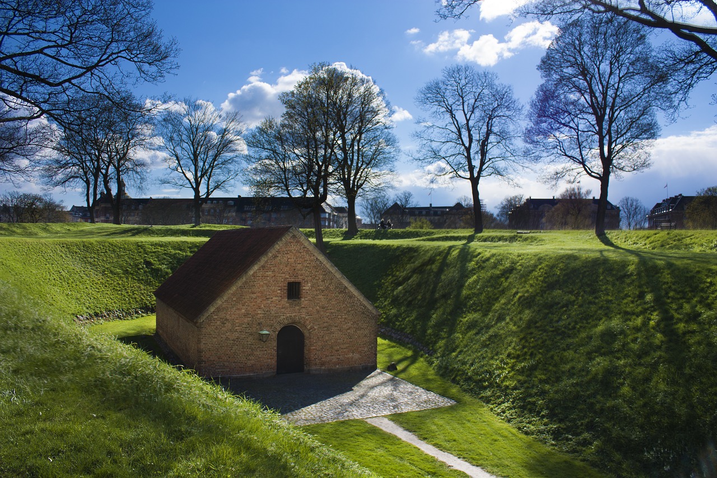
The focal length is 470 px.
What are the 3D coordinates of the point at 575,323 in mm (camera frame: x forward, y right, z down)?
(16406, 7556, 2925)

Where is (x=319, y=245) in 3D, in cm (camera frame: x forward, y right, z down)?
(3850, -323, 50)

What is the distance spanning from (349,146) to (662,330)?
31.4m

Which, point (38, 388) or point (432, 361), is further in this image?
point (432, 361)

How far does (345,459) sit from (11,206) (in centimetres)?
8319

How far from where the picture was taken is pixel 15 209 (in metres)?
70.7

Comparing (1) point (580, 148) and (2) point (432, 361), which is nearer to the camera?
(2) point (432, 361)

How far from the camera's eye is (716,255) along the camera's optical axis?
709 inches

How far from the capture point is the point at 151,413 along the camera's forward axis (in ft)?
26.6

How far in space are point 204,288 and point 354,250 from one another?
787 inches

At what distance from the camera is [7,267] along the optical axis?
26094 millimetres

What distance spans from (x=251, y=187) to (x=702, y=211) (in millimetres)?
39907

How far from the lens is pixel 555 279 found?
63.5 feet

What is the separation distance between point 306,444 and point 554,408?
843 cm

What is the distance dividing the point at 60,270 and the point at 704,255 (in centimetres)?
3344

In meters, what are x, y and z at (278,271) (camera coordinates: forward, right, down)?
(18.12, -3.07, 1.25)

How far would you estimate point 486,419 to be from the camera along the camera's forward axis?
14609 mm

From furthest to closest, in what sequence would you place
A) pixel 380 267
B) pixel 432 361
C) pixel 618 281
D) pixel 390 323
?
pixel 380 267 > pixel 390 323 > pixel 432 361 > pixel 618 281

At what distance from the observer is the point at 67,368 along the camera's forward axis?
9648 mm

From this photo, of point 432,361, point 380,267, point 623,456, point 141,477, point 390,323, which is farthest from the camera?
point 380,267

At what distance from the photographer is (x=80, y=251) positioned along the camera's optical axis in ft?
105

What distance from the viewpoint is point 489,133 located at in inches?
1435

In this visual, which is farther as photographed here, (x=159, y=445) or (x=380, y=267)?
(x=380, y=267)
